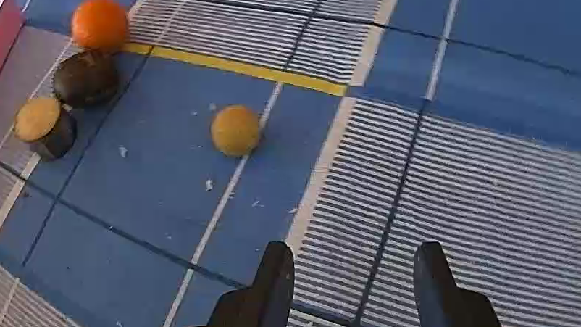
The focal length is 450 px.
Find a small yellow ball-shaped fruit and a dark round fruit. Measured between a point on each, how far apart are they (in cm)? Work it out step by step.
Small yellow ball-shaped fruit: at (236, 130), depth ~ 20.4 cm
Dark round fruit: at (85, 79), depth ~ 22.4 cm
Offset in the image plane ~ 10.5 cm
Depth offset = 22.4 - 20.4 = 2.0 cm
Straight-line distance = sqrt(offset in the image plane**2 + depth offset**2) = sqrt(10.5**2 + 2.0**2) = 10.7 cm
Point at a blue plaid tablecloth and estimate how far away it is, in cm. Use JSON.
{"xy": [508, 35], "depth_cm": 24.1}
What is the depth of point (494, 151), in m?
0.204
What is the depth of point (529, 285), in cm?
17.0
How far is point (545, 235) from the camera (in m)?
0.182
